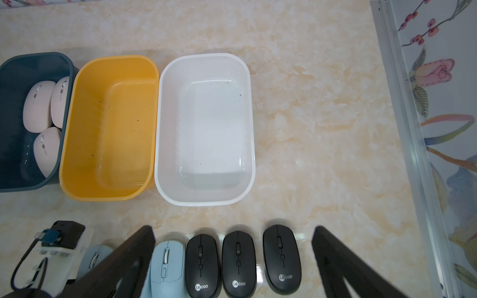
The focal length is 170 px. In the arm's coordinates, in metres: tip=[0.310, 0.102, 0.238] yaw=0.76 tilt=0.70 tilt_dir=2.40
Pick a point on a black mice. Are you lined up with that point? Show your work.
Black mice: pixel (280, 248)
Spot straight below the gripper: (240, 201)
Error right in the picture ~ 0.065 m
Error up in the picture ~ -0.066 m
Picture right, in the arm's axes = (cos(yaw), sin(yaw)) = (cos(0.76), sin(0.76)) = (0.725, 0.689)
Picture up, in the arm's axes = (-sin(yaw), cos(yaw)) = (-0.689, 0.725)
Move = error right * picture right + error up * picture up = 0.065 * (0.725, 0.689) + (-0.066) * (-0.689, 0.725) = (0.093, -0.003) m
New position = tip + move = (0.310, 0.102) + (0.093, -0.003) = (0.403, 0.099) m
Distance to move = sqrt(0.093**2 + (-0.003)**2) = 0.093 m
Lined up (within 0.02 m)? 0.093 >= 0.02, so no
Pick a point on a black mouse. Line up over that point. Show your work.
Black mouse: pixel (202, 276)
Spot straight below the gripper: (240, 201)
Error right in the picture ~ -0.061 m
Error up in the picture ~ -0.106 m
Picture right, in the arm's axes = (cos(yaw), sin(yaw)) = (cos(0.76), sin(0.76)) = (0.725, 0.689)
Picture up, in the arm's axes = (-sin(yaw), cos(yaw)) = (-0.689, 0.725)
Move = error right * picture right + error up * picture up = -0.061 * (0.725, 0.689) + (-0.106) * (-0.689, 0.725) = (0.029, -0.119) m
New position = tip + move = (0.310, 0.102) + (0.029, -0.119) = (0.339, -0.017) m
Distance to move = sqrt(0.029**2 + (-0.119)**2) = 0.122 m
Lined up to begin with (within 0.02 m)? 0.122 >= 0.02, so no
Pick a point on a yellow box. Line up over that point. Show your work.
Yellow box: pixel (106, 166)
Spot straight below the gripper: (240, 201)
Error right in the picture ~ -0.273 m
Error up in the picture ~ 0.062 m
Picture right, in the arm's axes = (cos(yaw), sin(yaw)) = (cos(0.76), sin(0.76)) = (0.725, 0.689)
Picture up, in the arm's axes = (-sin(yaw), cos(yaw)) = (-0.689, 0.725)
Move = error right * picture right + error up * picture up = -0.273 * (0.725, 0.689) + 0.062 * (-0.689, 0.725) = (-0.241, -0.143) m
New position = tip + move = (0.310, 0.102) + (-0.241, -0.143) = (0.069, -0.041) m
Distance to move = sqrt((-0.241)**2 + (-0.143)**2) = 0.280 m
Lined up to begin with (within 0.02 m)? 0.280 >= 0.02, so no
